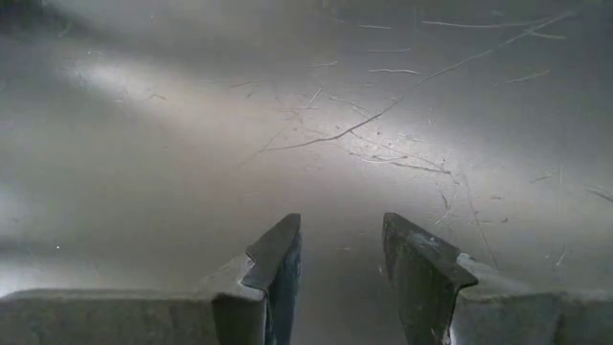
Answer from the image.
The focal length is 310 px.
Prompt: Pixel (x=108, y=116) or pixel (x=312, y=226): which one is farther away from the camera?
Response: pixel (x=108, y=116)

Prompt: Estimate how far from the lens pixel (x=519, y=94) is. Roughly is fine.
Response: 7 in

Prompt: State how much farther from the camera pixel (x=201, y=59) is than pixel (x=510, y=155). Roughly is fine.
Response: 3 in

